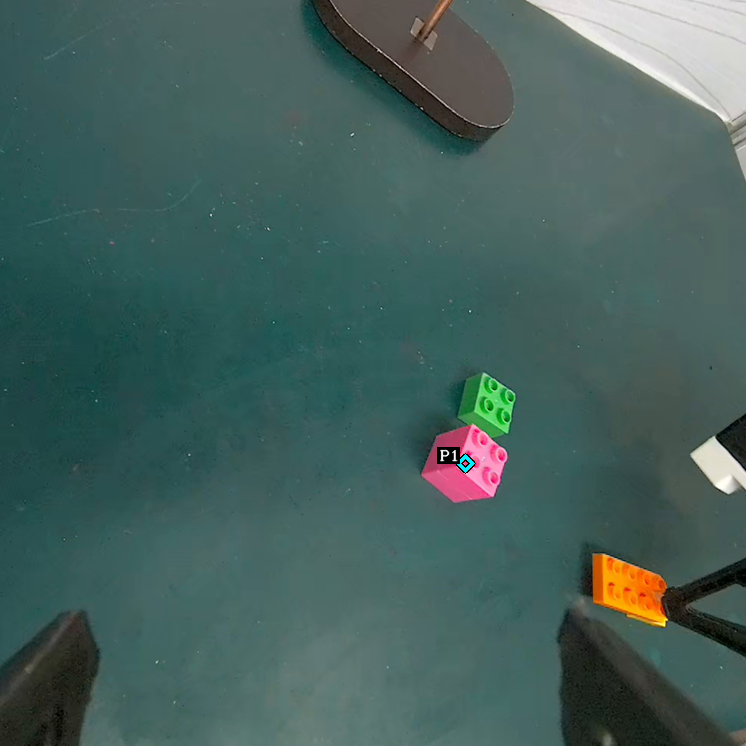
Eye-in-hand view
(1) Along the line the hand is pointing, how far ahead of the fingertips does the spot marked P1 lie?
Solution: Roughly 187mm ahead of the tips.
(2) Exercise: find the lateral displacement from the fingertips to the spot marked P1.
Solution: About 81mm to the right, I think.
